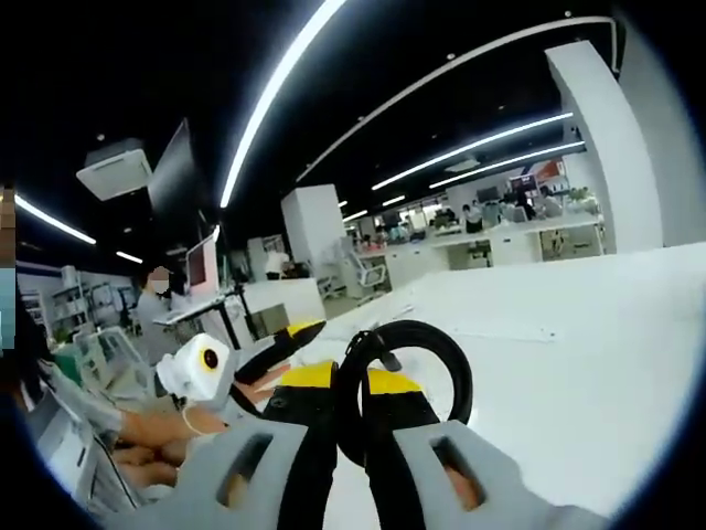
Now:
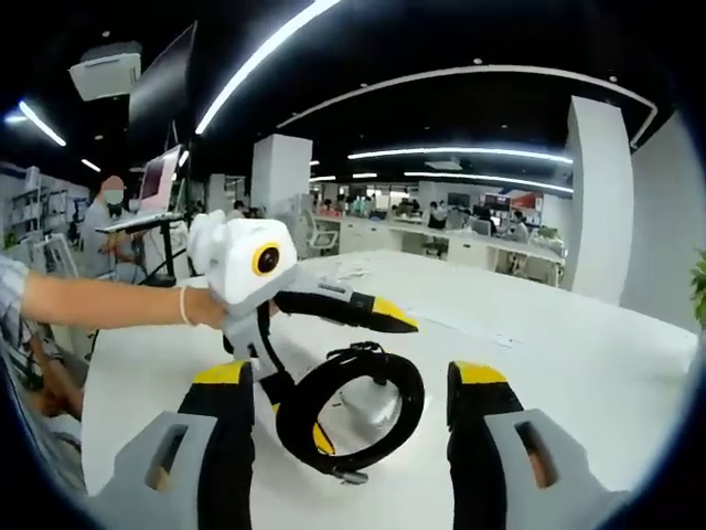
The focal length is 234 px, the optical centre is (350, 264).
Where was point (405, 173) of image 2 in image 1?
[430, 186]
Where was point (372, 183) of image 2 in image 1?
[403, 206]
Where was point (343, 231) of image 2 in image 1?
[389, 262]
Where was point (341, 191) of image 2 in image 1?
[377, 222]
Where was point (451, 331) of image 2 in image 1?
[495, 342]
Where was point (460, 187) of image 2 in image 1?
[485, 181]
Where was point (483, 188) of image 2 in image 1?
[506, 173]
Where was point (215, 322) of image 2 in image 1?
moved
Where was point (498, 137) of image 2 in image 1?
[499, 120]
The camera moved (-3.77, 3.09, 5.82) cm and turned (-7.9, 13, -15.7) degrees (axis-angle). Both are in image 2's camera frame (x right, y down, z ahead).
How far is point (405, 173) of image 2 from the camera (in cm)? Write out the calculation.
Same point in image 1: (430, 186)
Lens distortion: too large to triangulate
Depth ~ 519.7 cm
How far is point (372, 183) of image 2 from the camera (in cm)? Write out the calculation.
Same point in image 1: (403, 206)
Lens distortion: small
With the camera's turn undone = (403, 206) rotated by (7.9, -13, 15.7) degrees = (369, 183)
Disparity in x = 369 - 372 = -3 px, too small to triangulate
Depth ~ 536.2 cm
